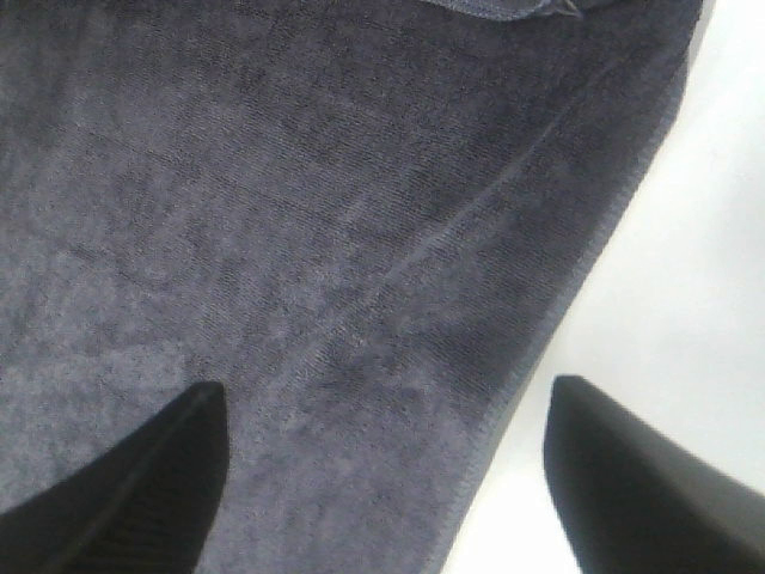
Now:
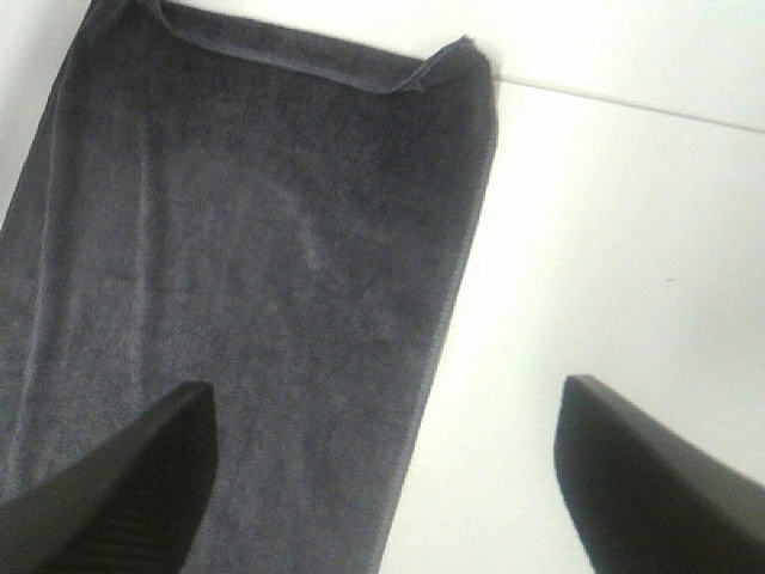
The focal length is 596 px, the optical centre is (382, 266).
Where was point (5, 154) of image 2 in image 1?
out of view
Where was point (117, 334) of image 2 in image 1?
[67, 327]
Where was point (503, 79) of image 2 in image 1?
out of view
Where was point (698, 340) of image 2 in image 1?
out of view
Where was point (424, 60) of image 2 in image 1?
out of view
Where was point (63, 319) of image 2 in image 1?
[5, 298]
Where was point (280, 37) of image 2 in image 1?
out of view
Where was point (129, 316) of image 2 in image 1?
[83, 305]
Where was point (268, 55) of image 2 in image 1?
out of view
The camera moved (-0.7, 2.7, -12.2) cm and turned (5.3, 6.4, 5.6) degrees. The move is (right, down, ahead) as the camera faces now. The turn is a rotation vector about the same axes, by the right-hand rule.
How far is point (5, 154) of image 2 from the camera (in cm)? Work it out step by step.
Match in image 1: out of view, so can't triangulate
Depth ≈ 42.0 cm
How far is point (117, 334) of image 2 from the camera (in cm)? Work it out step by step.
Match in image 1: (67, 327)
Lens distortion: small
With the camera's turn undone = (67, 327) rotated by (-5.3, -6.4, -5.6) degrees = (-19, 426)
Parallax in x = -19 − 117 = -136 px
Pixels from centre = -19 − 382 = -401 px
Depth = (focal length × move right − pixels from centre × move ahead) ÷ parallax = (596 × (-0.7) − (-401) × (-12.2)) ÷ (-136) = (-417.2 − 4892.2) ÷ (-136) = -5309.4 ÷ (-136) = 39.0 cm
